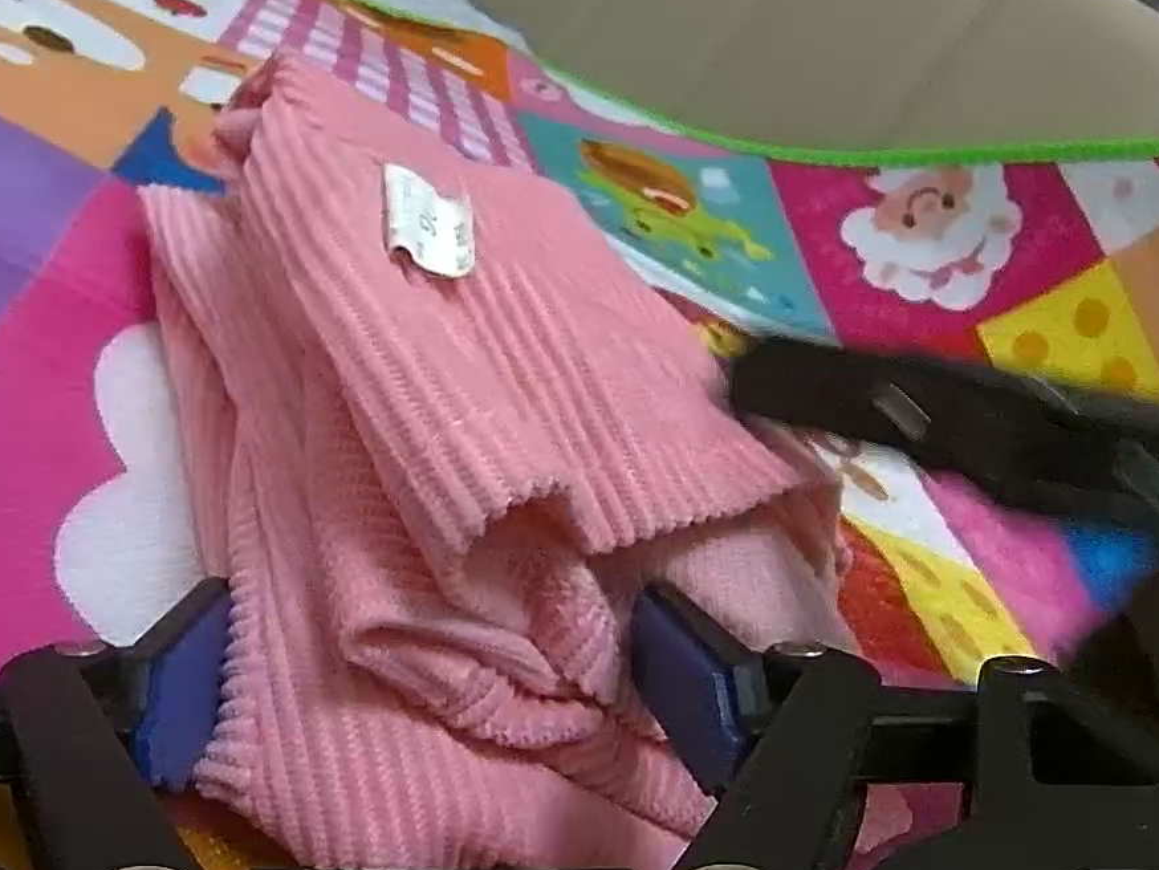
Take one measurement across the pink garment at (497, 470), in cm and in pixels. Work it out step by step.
True size ≈ 10.3 cm
Opposite edges: (194, 499), (796, 443)
Size in pixels = √((796 - 194)² + (499 - 443)²) = 605 px
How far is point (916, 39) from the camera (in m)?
0.639
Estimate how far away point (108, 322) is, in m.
0.214
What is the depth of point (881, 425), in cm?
14.8
